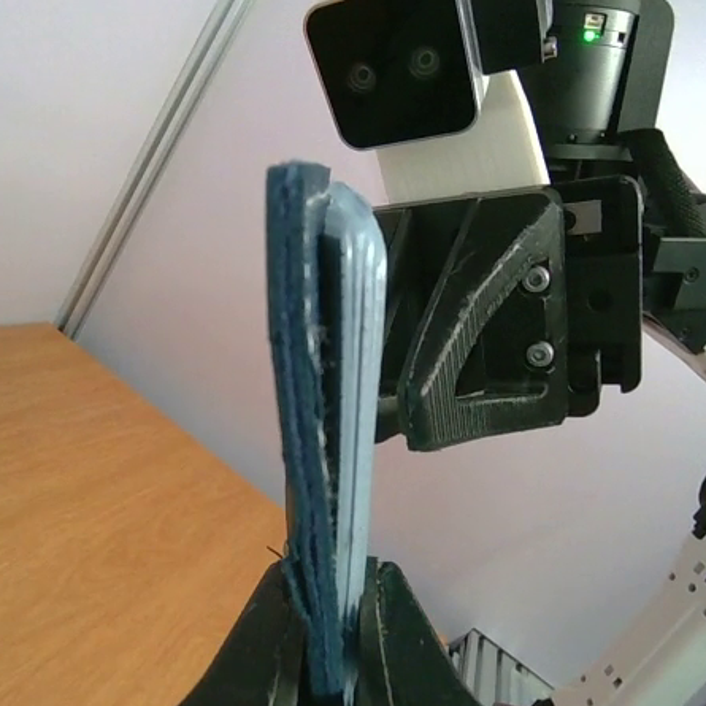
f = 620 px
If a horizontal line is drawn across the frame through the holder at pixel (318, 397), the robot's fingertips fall below it.
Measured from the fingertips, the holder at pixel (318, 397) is 44 mm away.
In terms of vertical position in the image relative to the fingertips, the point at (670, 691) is further down.
